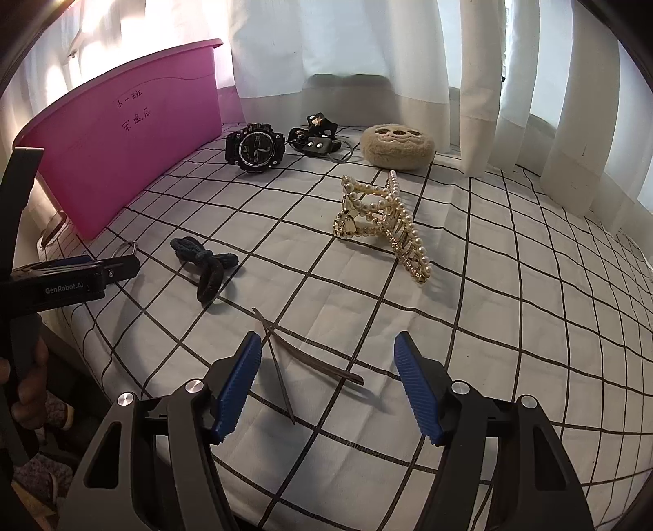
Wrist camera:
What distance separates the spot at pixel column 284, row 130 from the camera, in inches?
The spot at pixel column 284, row 130 sits about 12.4 inches away.
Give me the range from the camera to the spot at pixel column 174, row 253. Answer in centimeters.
That's 17.9 centimeters.
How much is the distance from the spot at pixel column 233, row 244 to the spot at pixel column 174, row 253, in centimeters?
5.5 centimeters
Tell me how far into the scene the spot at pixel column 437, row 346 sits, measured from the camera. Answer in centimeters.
11.9 centimeters.
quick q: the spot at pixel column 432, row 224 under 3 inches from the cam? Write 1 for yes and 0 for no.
0
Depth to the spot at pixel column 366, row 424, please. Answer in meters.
That's 0.099 meters.
